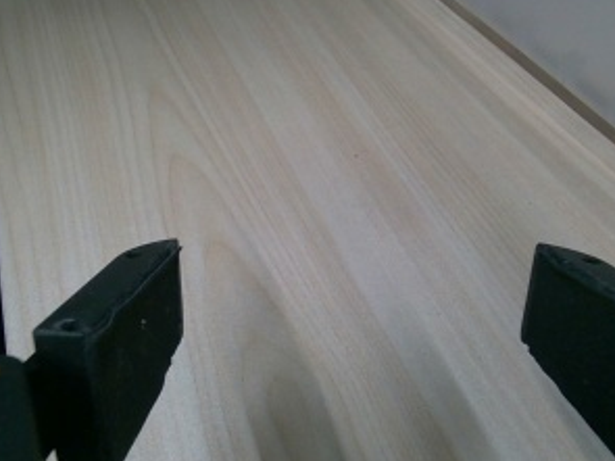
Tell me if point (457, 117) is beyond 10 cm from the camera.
yes
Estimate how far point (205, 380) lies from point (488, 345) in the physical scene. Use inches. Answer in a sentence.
The direct distance between point (488, 345) and point (205, 380) works out to 3.3 in.
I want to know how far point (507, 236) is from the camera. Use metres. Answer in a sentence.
Along the camera's viewing axis, point (507, 236) is 0.148 m out.
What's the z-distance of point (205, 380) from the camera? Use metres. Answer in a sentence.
Point (205, 380) is at a depth of 0.131 m.
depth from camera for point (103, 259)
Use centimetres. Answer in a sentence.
Measured from the camera, point (103, 259) is 15.4 cm away.
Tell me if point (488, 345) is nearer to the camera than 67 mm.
no
